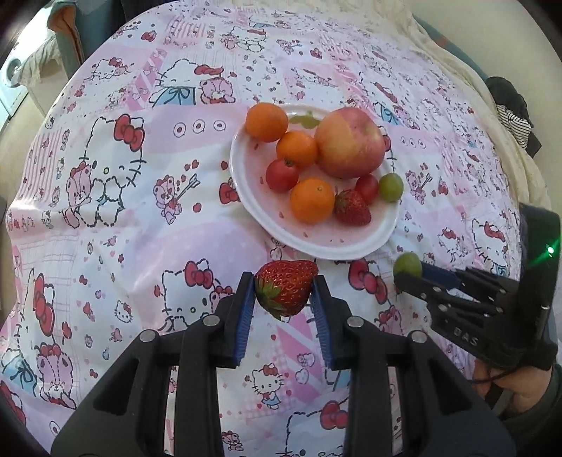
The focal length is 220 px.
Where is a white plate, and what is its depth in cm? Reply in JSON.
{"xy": [253, 207], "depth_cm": 18.1}
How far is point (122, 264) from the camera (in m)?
0.139
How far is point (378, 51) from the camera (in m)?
0.420
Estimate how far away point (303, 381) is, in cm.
13.7
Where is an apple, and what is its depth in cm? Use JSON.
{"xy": [350, 142], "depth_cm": 19.0}
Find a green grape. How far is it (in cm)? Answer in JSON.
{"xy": [391, 187], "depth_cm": 21.7}
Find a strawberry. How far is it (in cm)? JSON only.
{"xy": [352, 208], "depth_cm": 20.5}
